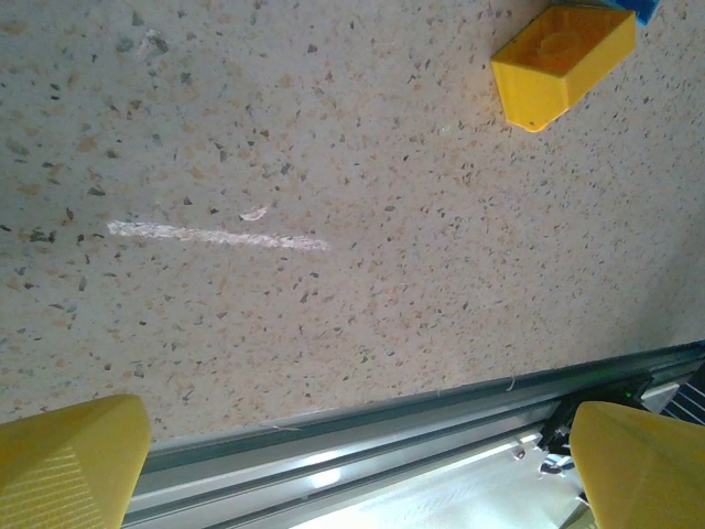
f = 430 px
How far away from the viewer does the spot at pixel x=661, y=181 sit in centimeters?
26.9

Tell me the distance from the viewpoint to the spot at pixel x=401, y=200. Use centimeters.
16.5

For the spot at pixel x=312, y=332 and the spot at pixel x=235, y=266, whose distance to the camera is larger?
spot at pixel x=312, y=332

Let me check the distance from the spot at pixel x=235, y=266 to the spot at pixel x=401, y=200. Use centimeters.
6.7

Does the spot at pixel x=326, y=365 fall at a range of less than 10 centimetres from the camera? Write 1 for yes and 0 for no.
0

